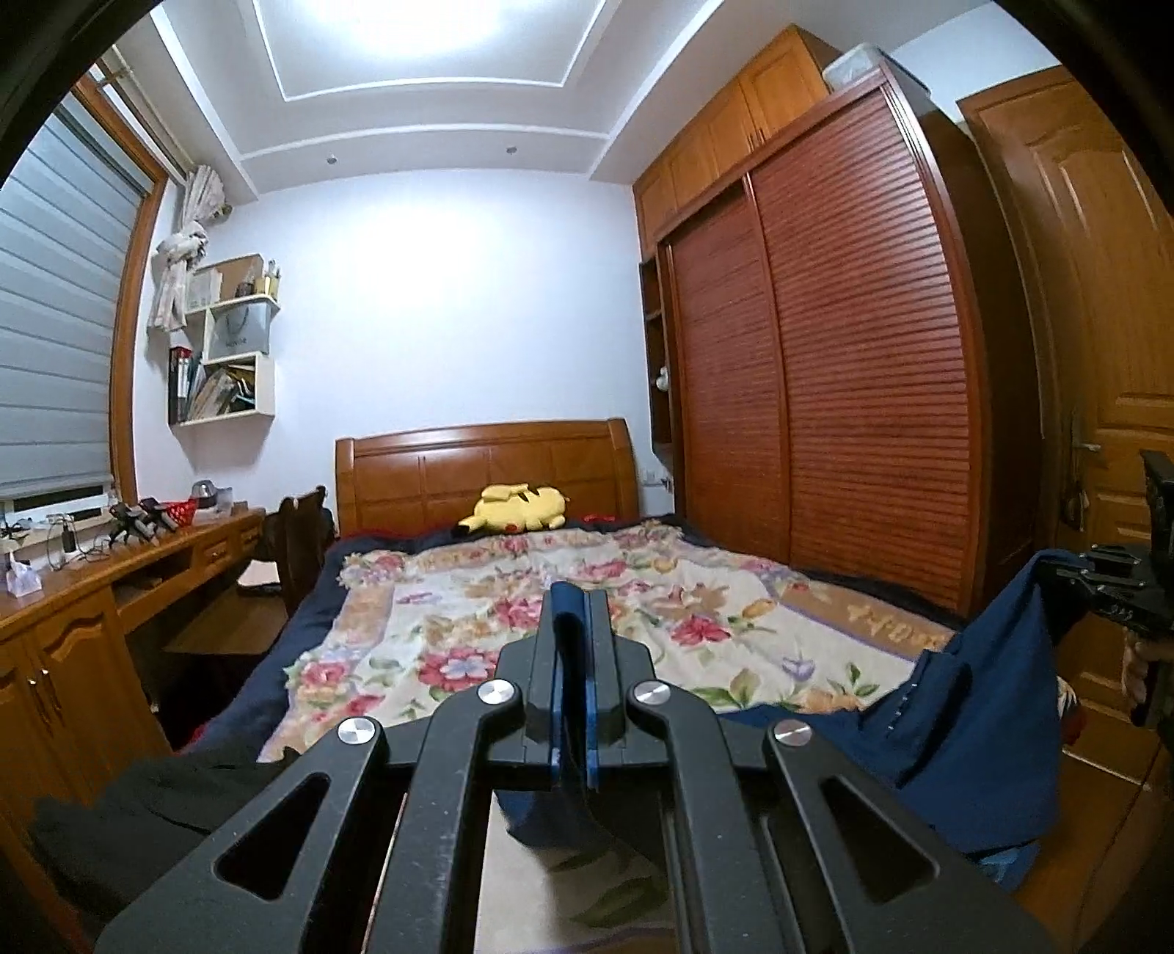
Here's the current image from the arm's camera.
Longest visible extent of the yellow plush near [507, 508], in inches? ~14.9 inches
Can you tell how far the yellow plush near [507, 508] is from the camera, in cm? ~188.6 centimetres
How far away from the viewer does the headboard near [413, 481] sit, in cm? ~195.1 centimetres
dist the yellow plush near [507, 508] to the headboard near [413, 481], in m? ~0.461 metres
